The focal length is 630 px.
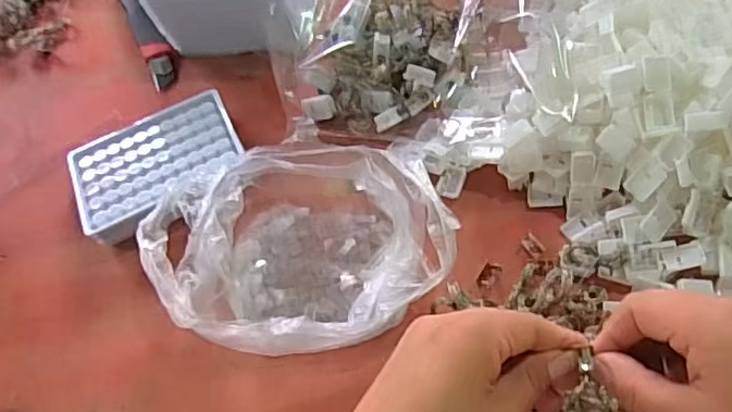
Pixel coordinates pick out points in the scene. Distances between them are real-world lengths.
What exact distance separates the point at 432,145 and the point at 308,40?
0.162 meters

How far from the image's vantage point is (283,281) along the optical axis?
0.489m

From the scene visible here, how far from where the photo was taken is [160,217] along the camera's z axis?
0.485m

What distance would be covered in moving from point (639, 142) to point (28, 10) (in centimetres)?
62.2

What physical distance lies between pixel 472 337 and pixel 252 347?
0.674 feet

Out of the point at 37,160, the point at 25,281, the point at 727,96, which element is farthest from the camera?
the point at 37,160

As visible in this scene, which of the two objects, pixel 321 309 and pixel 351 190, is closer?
pixel 321 309

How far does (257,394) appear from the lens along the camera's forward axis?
45.1 cm

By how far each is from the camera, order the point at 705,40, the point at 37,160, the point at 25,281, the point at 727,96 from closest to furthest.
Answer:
the point at 727,96 → the point at 705,40 → the point at 25,281 → the point at 37,160

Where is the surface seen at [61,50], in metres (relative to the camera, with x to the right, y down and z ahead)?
(-0.296, -0.155, 0.680)

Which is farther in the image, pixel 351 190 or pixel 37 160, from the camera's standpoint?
pixel 37 160

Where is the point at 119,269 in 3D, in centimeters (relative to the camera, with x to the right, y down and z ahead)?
(-18.8, 4.9, 52.8)

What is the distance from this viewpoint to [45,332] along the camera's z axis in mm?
506

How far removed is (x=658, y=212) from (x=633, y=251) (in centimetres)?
3.4

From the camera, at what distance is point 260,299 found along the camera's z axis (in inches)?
18.99

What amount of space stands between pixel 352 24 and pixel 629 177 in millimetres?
268

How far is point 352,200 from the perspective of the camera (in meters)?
0.519

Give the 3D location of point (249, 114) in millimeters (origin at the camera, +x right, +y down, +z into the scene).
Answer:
(-101, -83, 596)

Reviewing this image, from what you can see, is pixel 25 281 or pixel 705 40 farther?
pixel 25 281

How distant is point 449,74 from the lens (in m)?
0.539

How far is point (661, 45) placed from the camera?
0.448 m

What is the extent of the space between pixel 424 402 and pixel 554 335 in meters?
0.078

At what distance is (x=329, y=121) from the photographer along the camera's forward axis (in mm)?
567
